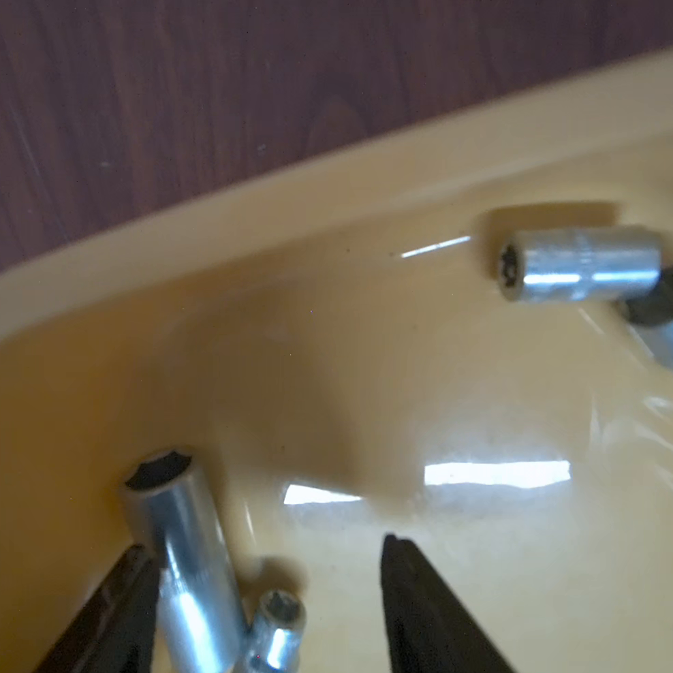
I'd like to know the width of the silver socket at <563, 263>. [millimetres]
around 14mm
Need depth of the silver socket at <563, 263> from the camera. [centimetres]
around 9.3cm
